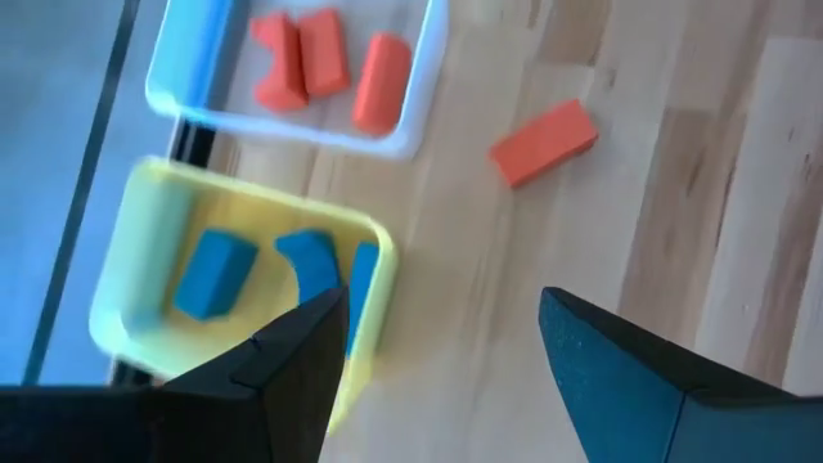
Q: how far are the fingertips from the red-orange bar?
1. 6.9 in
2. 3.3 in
1.
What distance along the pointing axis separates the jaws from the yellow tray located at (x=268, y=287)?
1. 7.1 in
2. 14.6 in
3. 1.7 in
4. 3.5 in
1.
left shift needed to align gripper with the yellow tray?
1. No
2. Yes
2.
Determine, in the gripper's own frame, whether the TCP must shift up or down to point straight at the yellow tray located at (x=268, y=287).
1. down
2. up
1.
